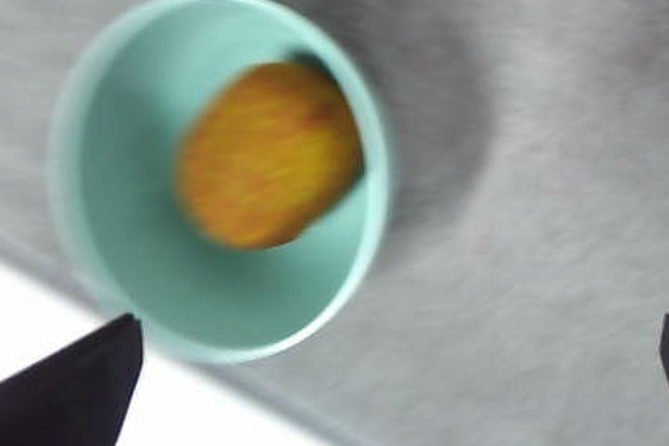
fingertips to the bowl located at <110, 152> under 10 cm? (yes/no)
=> No.
